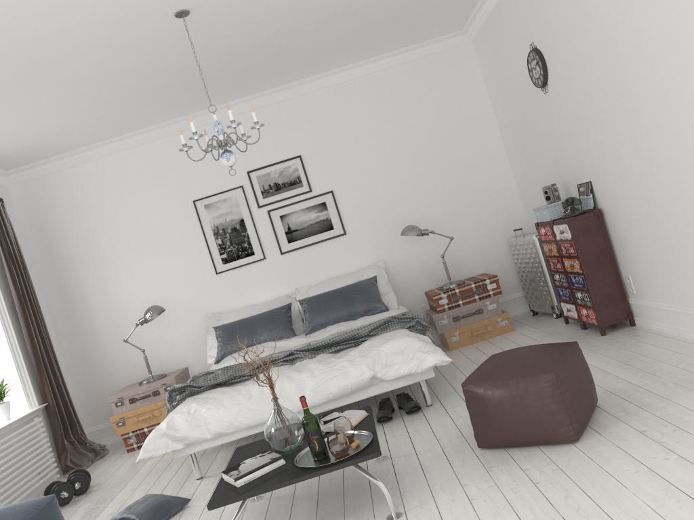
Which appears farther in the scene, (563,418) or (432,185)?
(432,185)

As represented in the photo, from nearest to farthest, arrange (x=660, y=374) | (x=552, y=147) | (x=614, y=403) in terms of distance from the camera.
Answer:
(x=614, y=403)
(x=660, y=374)
(x=552, y=147)

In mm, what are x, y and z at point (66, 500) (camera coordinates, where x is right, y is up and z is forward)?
(-2123, -1820, 4554)

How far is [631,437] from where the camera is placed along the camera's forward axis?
276 cm

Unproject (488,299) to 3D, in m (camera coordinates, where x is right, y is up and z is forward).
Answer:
(1.34, -0.37, 5.66)

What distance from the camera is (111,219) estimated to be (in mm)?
6301

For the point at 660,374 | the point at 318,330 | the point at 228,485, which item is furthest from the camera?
the point at 318,330

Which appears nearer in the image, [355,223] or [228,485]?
[228,485]

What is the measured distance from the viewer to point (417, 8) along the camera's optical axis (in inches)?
206

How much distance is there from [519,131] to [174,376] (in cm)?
403

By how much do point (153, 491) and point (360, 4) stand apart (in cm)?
397

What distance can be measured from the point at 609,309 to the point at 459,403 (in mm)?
1472

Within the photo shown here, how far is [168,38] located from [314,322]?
2740 mm

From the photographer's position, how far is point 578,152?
4670 mm

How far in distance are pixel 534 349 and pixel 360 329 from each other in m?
1.55

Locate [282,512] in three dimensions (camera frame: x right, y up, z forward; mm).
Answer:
(-336, -1327, 3150)

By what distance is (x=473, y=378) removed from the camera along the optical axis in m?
3.14

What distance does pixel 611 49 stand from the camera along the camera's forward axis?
12.4 ft

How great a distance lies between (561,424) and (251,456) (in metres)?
1.59

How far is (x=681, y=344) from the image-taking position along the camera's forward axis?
383 cm

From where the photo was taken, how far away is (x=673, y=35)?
315cm

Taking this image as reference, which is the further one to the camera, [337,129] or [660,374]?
[337,129]

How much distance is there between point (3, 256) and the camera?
5.64m
